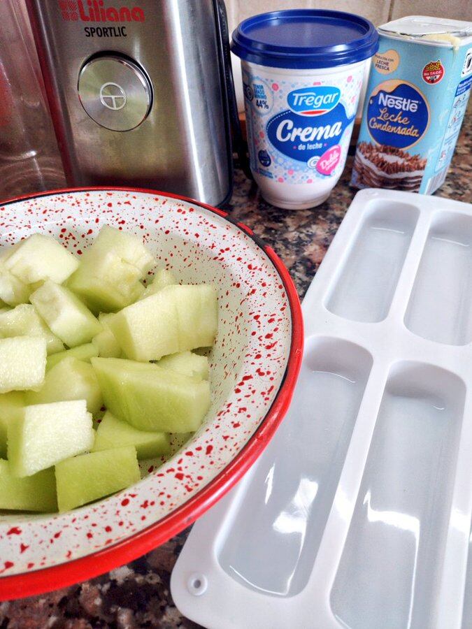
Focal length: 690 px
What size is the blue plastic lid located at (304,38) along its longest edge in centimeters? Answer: 8.1 centimeters
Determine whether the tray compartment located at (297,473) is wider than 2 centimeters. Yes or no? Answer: yes
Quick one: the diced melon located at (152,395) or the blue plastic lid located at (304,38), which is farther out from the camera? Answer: the blue plastic lid
